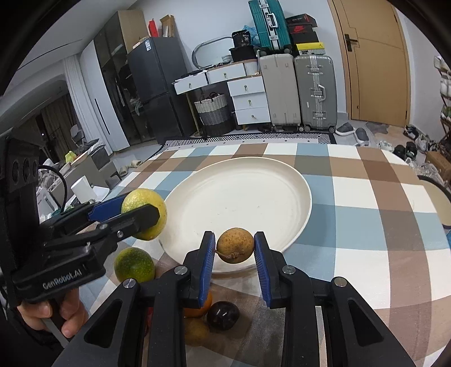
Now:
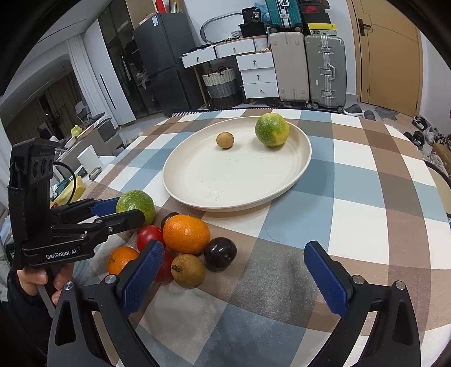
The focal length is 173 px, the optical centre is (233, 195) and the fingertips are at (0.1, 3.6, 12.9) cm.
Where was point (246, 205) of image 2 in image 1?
[248, 267]
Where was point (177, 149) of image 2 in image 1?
[171, 195]
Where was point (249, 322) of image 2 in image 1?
out of view
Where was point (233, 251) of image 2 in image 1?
[236, 314]
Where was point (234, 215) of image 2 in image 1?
[236, 276]
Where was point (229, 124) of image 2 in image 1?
[224, 165]
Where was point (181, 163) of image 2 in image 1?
[177, 211]
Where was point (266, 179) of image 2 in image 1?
[266, 231]
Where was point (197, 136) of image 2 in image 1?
[192, 180]
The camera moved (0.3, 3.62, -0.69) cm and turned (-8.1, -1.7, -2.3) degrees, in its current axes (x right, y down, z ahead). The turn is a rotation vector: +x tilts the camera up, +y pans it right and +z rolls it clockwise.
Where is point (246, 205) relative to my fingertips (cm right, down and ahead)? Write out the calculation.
Same point in image 1: (248, 267)
Lens distortion: too large to triangulate
Depth by eye ~ 16.1 cm
Right of the camera = (x - centre x) * depth / focal length = (246 - 233) * 16.1 / 173 = 1.2 cm
Down from the camera = (y - centre y) * depth / focal length = (205 - 195) * 16.1 / 173 = 0.9 cm
Offset = (right, down, depth) - fingertips = (1.2, 0.9, 16.1) - (0.1, 3.6, 12.9) = (1.1, -2.7, 3.2) cm
Between the fingers? no
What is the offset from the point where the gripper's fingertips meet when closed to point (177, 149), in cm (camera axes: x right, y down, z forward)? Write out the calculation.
Same point in image 1: (171, 195)
Lens distortion: too large to triangulate
Depth by eye ~ 27.0 cm
Right of the camera ~ -9.3 cm
Down from the camera ~ -7.5 cm
Offset = (right, down, depth) - fingertips = (-9.3, -7.5, 27.0) - (0.1, 3.6, 12.9) = (-9.4, -11.1, 14.1) cm
Between the fingers? no
